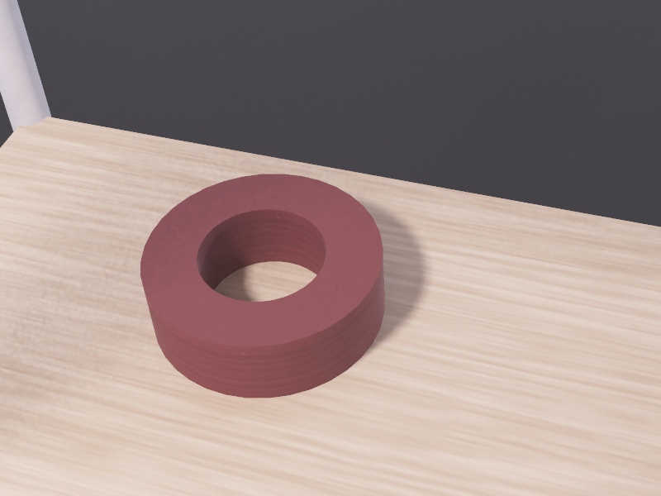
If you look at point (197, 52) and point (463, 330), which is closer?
point (463, 330)

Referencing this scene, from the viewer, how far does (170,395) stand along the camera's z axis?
0.889 feet

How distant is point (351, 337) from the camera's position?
26.7 cm

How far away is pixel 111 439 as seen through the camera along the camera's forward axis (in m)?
0.263

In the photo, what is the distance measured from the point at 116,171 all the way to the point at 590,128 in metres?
0.558

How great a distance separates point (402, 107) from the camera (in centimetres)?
85.6

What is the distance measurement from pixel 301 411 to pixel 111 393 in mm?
47

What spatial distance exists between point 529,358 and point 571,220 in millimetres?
51

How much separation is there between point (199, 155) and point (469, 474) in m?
0.134

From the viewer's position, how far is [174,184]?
0.326 metres

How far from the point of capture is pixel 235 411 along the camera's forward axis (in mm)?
267

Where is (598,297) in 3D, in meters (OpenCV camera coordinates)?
(0.068, 0.012, 0.285)

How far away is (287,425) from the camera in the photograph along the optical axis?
0.263 metres

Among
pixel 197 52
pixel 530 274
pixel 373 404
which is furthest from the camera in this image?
pixel 197 52

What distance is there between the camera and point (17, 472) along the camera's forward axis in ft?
0.846

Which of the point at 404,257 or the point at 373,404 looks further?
the point at 404,257

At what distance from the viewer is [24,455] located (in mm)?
261

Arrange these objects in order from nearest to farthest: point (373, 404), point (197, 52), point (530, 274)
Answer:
1. point (373, 404)
2. point (530, 274)
3. point (197, 52)

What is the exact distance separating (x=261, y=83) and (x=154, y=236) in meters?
0.617

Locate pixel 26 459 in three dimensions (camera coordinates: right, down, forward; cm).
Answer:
(-7.0, 4.9, 26.0)

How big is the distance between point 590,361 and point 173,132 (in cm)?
61.8

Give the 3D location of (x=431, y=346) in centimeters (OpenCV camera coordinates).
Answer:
(2.5, 2.4, 27.7)
